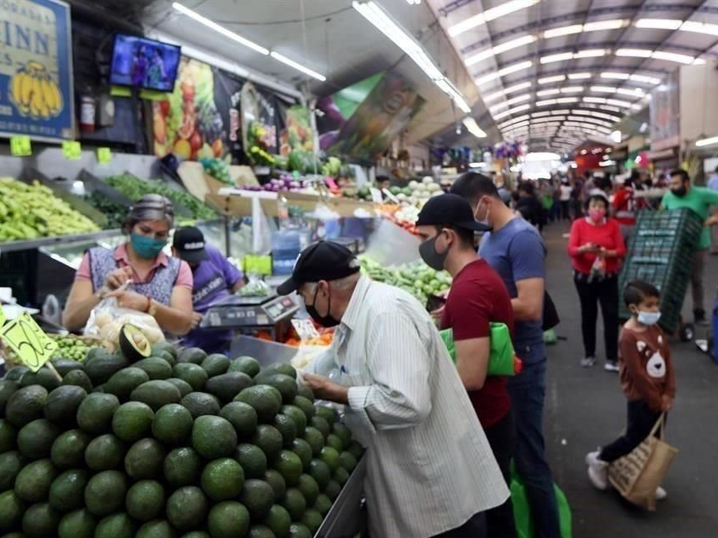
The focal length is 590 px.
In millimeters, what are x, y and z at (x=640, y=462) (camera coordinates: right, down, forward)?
(1562, 1075, 3247)

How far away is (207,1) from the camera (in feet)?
21.2

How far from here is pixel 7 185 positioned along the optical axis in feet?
16.0

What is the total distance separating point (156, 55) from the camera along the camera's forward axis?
661cm

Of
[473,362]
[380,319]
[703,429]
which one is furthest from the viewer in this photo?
[703,429]

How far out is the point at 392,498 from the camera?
182 cm

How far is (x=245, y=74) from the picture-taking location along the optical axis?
949 centimetres

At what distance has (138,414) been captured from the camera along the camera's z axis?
128cm

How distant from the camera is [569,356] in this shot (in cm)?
628

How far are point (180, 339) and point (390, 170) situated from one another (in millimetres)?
13015

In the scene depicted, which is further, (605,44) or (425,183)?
(605,44)

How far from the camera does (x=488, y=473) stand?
195 centimetres

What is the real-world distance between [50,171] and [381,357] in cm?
519

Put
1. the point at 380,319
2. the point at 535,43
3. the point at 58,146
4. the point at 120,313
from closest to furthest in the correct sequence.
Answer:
the point at 380,319 < the point at 120,313 < the point at 58,146 < the point at 535,43

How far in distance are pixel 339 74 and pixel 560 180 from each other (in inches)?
1051

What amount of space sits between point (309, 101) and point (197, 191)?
583cm

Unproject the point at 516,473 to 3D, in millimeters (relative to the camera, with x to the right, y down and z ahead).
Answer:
(751, 978, 2796)

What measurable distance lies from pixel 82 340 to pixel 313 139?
413 inches

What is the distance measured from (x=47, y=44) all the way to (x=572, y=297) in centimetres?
795

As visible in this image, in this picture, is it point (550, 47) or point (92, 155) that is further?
point (550, 47)

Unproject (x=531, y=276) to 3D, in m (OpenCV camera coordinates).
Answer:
(0.79, 0.04, 2.70)

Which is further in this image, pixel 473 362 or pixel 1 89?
pixel 1 89

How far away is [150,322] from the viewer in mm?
2508
